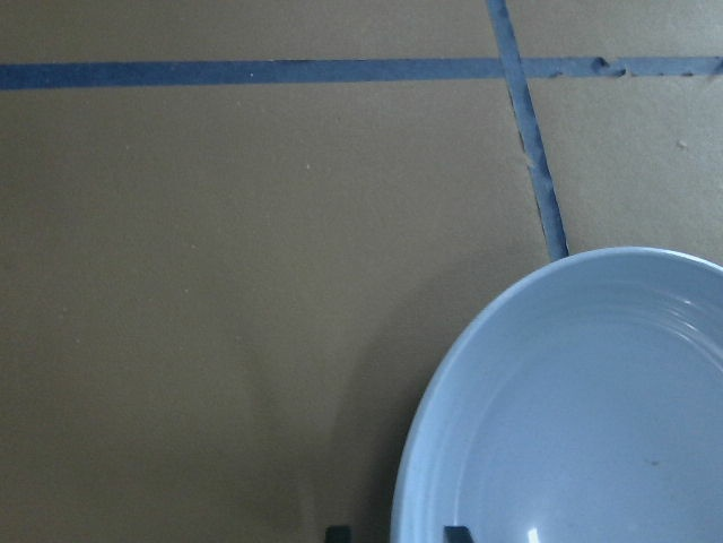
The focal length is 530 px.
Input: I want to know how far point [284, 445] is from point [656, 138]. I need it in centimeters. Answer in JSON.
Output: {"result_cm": 21.3}
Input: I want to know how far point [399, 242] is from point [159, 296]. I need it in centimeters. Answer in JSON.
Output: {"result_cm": 8.8}
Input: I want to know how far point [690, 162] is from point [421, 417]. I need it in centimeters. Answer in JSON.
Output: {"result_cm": 18.2}
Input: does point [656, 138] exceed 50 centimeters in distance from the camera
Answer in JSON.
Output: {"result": false}
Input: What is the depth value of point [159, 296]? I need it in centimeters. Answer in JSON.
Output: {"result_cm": 17.6}
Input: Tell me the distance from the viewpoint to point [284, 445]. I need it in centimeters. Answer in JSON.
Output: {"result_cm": 17.5}
